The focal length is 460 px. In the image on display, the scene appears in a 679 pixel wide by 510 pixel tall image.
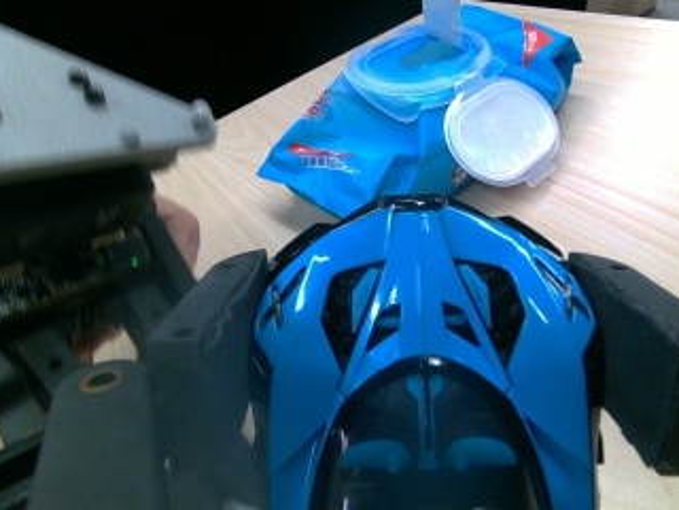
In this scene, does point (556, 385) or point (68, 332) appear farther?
point (68, 332)

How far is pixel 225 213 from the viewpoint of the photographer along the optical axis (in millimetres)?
377

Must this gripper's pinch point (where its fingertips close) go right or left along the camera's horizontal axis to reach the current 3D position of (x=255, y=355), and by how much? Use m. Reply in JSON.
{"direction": "left", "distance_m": 0.031}

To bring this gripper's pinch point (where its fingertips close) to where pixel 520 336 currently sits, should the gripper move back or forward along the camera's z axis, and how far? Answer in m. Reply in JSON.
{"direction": "back", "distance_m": 0.040}

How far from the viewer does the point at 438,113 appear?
0.268 metres

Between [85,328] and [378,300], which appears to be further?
[85,328]

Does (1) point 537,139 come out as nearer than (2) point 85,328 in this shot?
No

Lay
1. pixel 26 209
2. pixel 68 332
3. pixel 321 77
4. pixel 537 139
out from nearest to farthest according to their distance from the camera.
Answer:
pixel 26 209 → pixel 68 332 → pixel 537 139 → pixel 321 77

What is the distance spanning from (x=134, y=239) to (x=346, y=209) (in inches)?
5.48

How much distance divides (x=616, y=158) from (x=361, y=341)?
28.0 centimetres

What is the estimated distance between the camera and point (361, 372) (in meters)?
0.070

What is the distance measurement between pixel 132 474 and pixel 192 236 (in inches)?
5.54

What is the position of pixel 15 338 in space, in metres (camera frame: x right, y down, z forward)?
(-0.087, 0.023, 0.130)

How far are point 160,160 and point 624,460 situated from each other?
18.6 centimetres

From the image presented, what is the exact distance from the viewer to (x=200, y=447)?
0.215 feet

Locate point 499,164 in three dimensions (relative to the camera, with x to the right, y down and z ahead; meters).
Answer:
(0.096, -0.054, 0.269)

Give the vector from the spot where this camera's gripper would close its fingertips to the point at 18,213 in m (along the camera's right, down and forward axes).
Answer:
(-0.094, -0.016, 0.005)

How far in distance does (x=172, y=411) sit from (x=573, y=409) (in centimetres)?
5.8

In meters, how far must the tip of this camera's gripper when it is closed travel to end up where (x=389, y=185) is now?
0.163

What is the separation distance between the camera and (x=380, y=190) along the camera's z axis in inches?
10.43

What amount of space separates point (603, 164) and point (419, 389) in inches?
10.76

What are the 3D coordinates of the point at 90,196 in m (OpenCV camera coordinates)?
(-0.064, -0.015, 0.125)

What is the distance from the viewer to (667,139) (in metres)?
0.277

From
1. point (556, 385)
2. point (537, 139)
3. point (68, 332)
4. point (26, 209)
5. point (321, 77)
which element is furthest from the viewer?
point (321, 77)

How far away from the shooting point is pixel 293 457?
71 millimetres

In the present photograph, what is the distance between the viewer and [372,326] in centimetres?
7.3

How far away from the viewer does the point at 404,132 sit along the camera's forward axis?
0.274m
